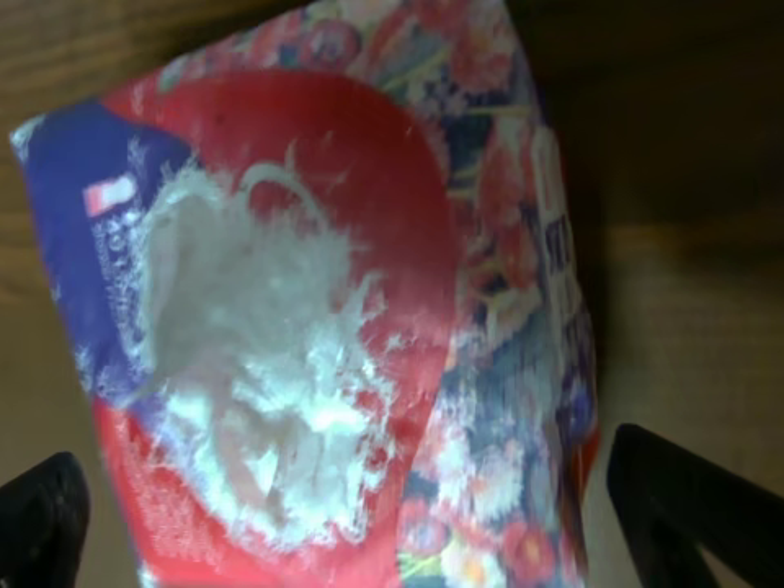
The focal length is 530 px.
Operator: Is 3 cm more than the distance from the fingertips to the wrapper at (353,116)? Answer yes or no.
Robot: no
